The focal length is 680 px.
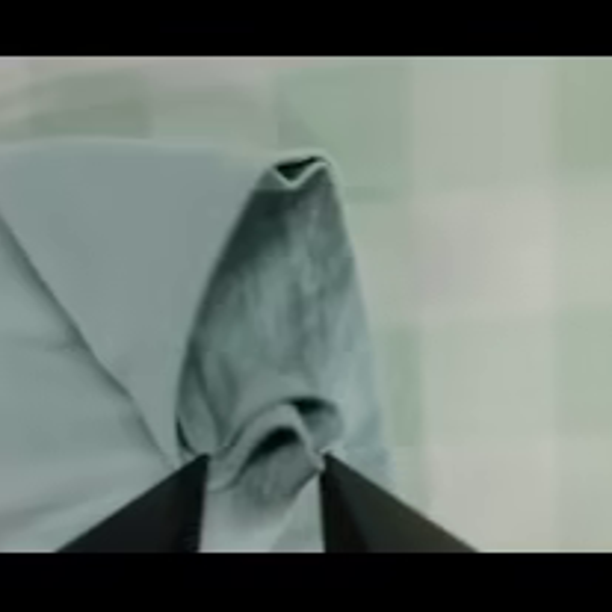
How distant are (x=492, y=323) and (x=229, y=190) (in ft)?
0.301

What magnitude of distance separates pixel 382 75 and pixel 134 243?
9.3 centimetres

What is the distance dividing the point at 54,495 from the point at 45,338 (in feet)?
0.186

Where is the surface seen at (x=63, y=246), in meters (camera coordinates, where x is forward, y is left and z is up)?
(0.222, 0.081, 0.020)

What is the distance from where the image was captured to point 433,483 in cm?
23.0

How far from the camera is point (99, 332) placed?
0.226 metres

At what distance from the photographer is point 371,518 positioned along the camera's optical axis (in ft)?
0.486

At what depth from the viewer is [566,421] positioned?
0.221 metres

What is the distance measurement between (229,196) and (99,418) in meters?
0.090

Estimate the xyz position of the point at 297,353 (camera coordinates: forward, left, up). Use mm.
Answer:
(224, 3, -16)

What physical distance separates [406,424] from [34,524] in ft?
0.455

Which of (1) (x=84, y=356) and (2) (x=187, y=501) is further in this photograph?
(1) (x=84, y=356)

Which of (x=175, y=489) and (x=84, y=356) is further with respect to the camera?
(x=84, y=356)

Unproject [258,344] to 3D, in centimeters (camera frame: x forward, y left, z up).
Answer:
(22.4, 1.6, -1.3)

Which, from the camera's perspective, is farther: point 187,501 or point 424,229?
point 424,229

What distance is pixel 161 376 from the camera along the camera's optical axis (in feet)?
0.743

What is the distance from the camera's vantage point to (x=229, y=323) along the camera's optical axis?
0.733ft

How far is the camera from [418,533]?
0.140 metres

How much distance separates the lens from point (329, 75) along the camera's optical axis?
0.210 metres

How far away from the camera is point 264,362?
0.734 ft

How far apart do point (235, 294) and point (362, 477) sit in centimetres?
7.7
